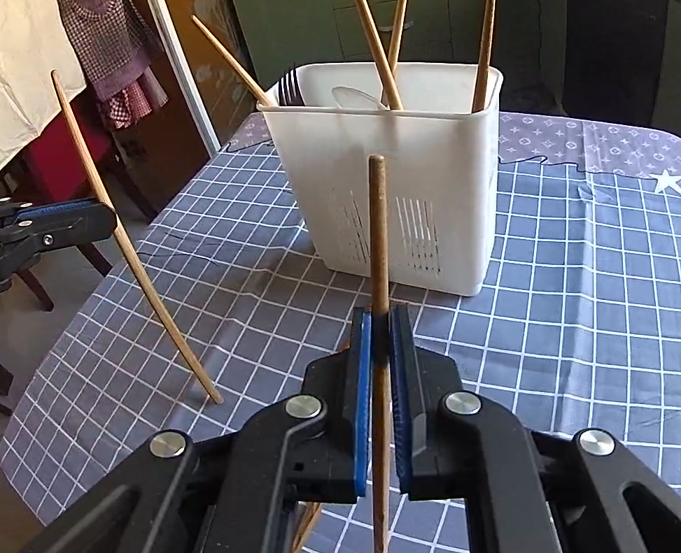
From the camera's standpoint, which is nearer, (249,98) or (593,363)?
(593,363)

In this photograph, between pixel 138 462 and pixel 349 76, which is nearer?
pixel 138 462

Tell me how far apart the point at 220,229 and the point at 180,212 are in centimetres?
7.5

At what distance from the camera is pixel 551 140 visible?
40.6 centimetres

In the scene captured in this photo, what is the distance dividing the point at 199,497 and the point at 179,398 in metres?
0.262

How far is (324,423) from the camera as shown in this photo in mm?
83

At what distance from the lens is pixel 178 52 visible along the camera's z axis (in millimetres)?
1110

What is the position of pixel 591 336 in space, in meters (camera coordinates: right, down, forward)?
(0.173, 0.047, 0.264)

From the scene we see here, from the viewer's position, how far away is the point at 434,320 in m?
0.307

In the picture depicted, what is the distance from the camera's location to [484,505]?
5.8 centimetres

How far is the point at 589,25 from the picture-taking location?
1036 mm

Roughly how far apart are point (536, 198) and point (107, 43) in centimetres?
125.9

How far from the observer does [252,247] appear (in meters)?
0.401

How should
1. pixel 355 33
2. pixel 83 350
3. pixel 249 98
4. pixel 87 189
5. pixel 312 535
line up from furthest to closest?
pixel 249 98 > pixel 355 33 > pixel 87 189 > pixel 83 350 > pixel 312 535

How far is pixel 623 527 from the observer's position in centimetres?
4.8

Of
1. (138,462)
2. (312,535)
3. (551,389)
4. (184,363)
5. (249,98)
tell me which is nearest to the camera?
(138,462)

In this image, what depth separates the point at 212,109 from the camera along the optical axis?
53.75 inches

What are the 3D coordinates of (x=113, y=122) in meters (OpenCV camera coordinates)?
(-0.798, -0.502, 1.278)

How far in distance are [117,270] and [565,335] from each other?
1.412 ft

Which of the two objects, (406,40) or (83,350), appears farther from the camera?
(406,40)

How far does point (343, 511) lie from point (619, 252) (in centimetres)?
28.3

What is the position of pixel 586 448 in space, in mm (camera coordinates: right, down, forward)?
(44, 34, 66)

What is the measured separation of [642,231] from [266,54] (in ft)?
5.694
